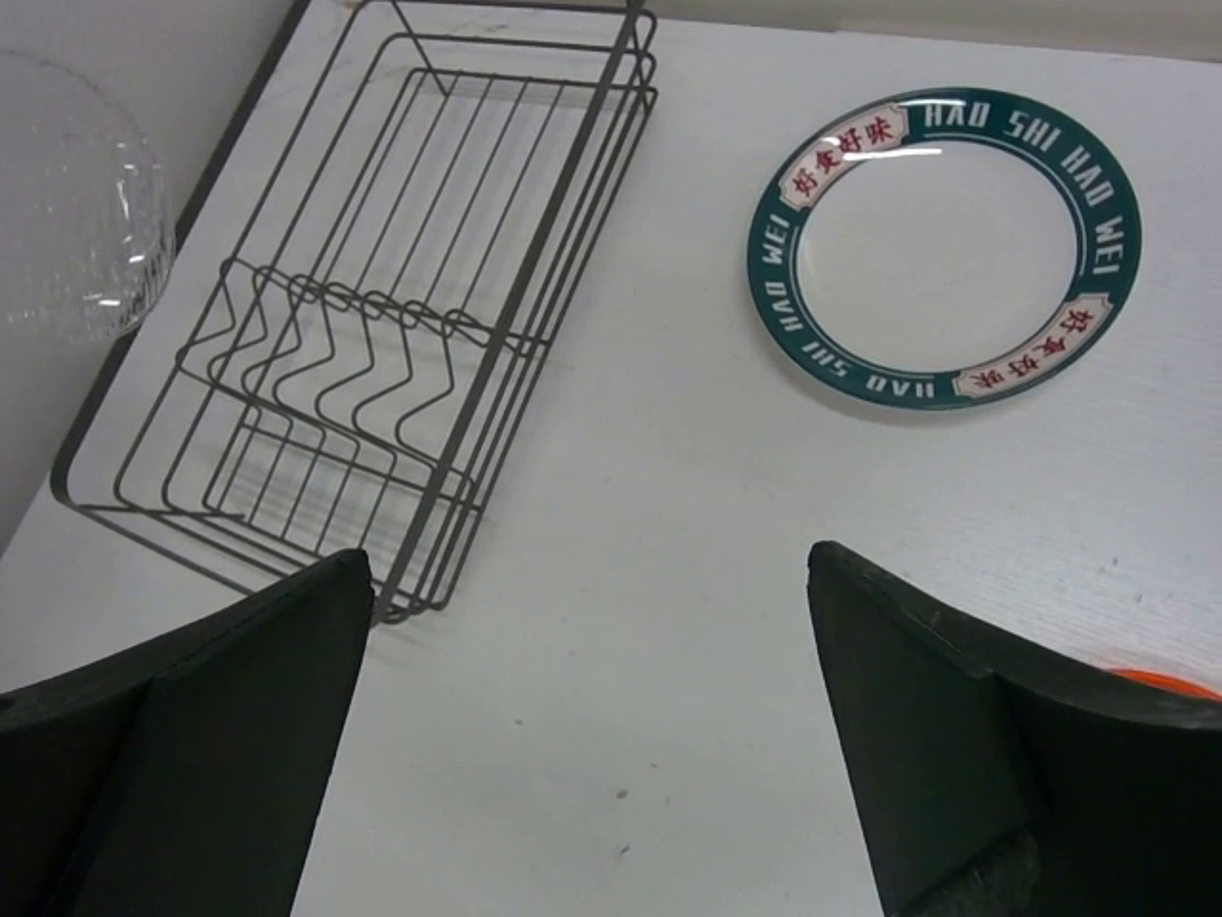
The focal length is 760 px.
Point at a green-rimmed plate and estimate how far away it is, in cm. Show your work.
Position in the image: (946, 249)
Endpoints: (749, 249), (1138, 249)
Span in pixels = 1138 − 749 = 389 px
Actual span ≈ 19.6 cm
Depth = focal length × actual span / span in pixels = 760 × 19.6 / 389 = 38.3 cm
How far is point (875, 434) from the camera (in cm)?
40.9
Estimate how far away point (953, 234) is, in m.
0.422
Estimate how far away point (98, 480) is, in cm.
57.8
